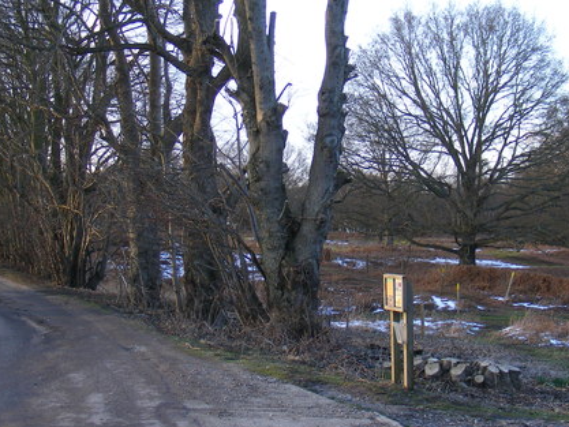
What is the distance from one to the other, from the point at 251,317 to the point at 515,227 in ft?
97.6

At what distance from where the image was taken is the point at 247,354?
11586 mm

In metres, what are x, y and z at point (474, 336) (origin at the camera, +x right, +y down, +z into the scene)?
(4.98, 3.22, 20.10)

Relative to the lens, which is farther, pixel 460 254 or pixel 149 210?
pixel 460 254

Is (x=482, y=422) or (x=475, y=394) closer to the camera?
(x=482, y=422)

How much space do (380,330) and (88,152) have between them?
36.8 ft

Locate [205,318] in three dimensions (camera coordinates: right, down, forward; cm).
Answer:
(-169, 224, 1640)

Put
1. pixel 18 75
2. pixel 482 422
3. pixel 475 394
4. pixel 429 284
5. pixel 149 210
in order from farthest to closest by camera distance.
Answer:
pixel 429 284 > pixel 18 75 > pixel 149 210 > pixel 475 394 > pixel 482 422

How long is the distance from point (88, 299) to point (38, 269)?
42.4ft

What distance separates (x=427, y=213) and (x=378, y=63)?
869 centimetres

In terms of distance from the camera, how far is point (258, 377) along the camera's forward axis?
951cm

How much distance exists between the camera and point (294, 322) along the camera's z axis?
12811 millimetres

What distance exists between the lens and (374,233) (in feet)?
139

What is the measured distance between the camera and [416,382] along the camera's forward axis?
31.8 feet

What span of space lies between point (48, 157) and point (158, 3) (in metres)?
10.5

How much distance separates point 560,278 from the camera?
32473 mm

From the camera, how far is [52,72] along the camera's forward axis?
2358cm

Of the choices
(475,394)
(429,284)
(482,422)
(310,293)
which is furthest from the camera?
(429,284)

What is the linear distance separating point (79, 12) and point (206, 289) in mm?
9201

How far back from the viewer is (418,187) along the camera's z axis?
41.2 m

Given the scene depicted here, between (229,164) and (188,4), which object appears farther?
(188,4)

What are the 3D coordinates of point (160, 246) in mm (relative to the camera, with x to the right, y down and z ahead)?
(-2900, 764, 17958)

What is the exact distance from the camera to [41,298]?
22.4 metres
